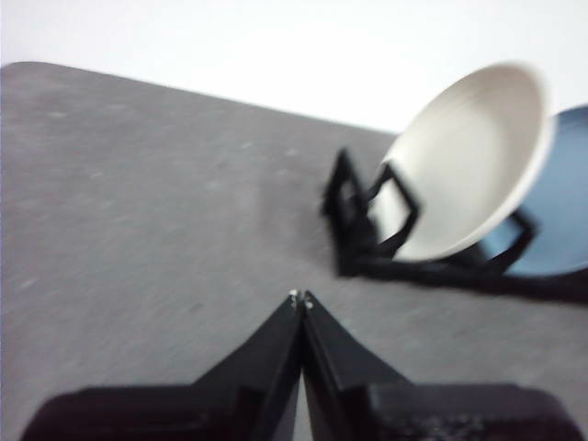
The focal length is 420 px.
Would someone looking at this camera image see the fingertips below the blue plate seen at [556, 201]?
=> yes
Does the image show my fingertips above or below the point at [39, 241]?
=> below
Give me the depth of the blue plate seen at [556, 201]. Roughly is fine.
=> 17 inches
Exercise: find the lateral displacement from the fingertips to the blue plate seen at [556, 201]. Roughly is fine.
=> right by 10 inches
